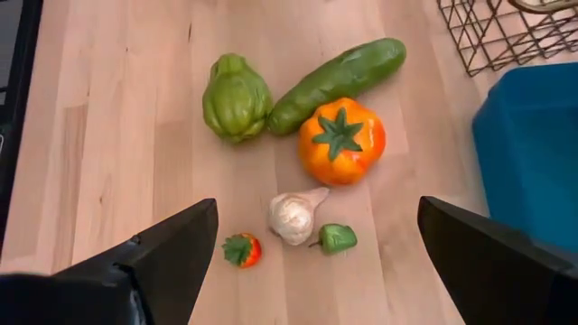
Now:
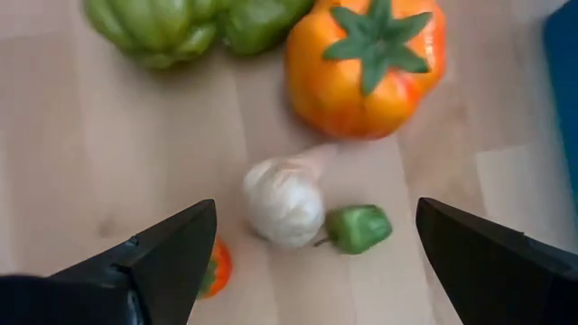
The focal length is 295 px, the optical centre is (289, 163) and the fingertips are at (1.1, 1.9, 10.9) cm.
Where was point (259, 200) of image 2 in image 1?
[275, 213]
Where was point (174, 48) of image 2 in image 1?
[242, 133]
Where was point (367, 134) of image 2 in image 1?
[339, 182]
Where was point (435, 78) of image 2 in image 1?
[377, 153]
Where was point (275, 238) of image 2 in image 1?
[282, 235]
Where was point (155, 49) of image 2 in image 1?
[233, 133]
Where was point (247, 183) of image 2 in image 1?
[271, 204]
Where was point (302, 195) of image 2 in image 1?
[298, 212]
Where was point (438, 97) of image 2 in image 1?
[395, 163]
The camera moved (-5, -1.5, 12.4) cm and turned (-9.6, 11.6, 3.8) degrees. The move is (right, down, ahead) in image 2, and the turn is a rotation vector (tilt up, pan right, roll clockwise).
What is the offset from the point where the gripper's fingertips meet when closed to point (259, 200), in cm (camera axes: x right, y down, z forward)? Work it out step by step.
Same point in image 1: (275, 213)
Lens distortion: small
Without the rotation = (275, 213) rotated by (9.6, -11.6, -3.8) degrees = (216, 167)
Disparity in x = 216 - 259 = -43 px
Pixels from centre = 216 - 289 = -73 px
Depth = (focal length × move right - pixels from centre × move ahead) / disparity = (295 × (-5) - (-73) × 12.4) / (-43) = (-1475 - (-905.2)) / (-43) = -569.8 / (-43) = 13.3 cm
Right of the camera = (x - centre x) × depth / focal length = (259 - 289) × 13.3 / 295 = -1.4 cm
Down from the camera = (y - centre y) × depth / focal length = (200 - 163) × 13.3 / 295 = 1.7 cm
Offset = (right, down, depth) - fingertips = (-1.4, 1.7, 13.3) - (1.1, 1.9, 10.9) = (-2.5, -0.2, 2.4) cm
Between the fingers? no
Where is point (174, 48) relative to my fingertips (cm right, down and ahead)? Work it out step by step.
Same point in image 1: (242, 133)
Lens distortion: small
Without the rotation = (242, 133) rotated by (9.6, -11.6, -3.8) degrees = (171, 84)
Disparity in y = 84 - 48 = 36 px
Pixels from centre = 84 - 163 = -79 px
Depth = (focal length × move down - pixels from centre × move ahead) / disparity = (295 × (-1.5) - (-79) × 12.4) / 36 = (-442.5 - (-979.6)) / 36 = 537.1 / 36 = 14.9 cm
Right of the camera = (x - centre x) × depth / focal length = (174 - 289) × 14.9 / 295 = -5.8 cm
Down from the camera = (y - centre y) × depth / focal length = (48 - 163) × 14.9 / 295 = -5.8 cm
Offset = (right, down, depth) - fingertips = (-5.8, -5.8, 14.9) - (1.1, 1.9, 10.9) = (-6.9, -7.7, 4.0) cm
Between the fingers? no
